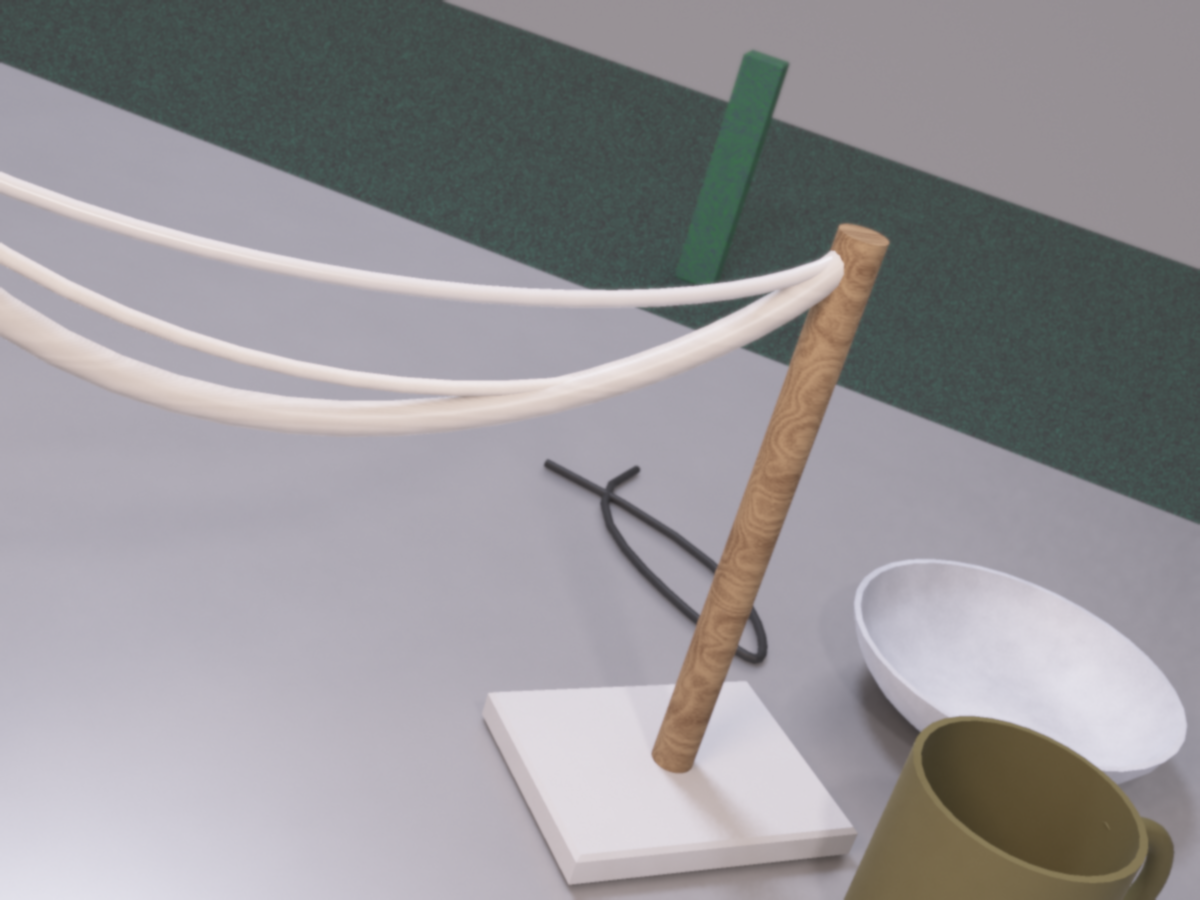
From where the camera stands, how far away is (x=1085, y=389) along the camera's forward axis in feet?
11.888

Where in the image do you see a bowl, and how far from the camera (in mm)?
[1014, 662], 795 mm

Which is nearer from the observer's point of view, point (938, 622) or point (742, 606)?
point (742, 606)

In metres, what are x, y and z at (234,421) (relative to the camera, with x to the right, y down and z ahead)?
(-0.112, -0.009, 0.467)

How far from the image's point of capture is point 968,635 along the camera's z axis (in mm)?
800

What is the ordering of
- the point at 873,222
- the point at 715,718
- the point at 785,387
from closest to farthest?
the point at 785,387
the point at 715,718
the point at 873,222

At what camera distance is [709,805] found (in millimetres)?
615

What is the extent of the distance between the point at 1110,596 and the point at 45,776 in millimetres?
622

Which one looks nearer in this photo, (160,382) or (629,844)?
(160,382)

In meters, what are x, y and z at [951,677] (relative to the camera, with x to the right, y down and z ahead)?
(0.178, 0.115, 0.775)

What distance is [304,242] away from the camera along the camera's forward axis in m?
1.064

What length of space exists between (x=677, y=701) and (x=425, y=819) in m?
0.110

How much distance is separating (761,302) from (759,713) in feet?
0.745

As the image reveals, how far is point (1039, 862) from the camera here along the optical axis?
597 mm

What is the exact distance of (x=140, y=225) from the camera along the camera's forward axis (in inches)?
16.84

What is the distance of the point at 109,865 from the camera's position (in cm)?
52.4

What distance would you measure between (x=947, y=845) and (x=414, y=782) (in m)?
0.207

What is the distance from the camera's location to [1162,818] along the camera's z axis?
72.1cm
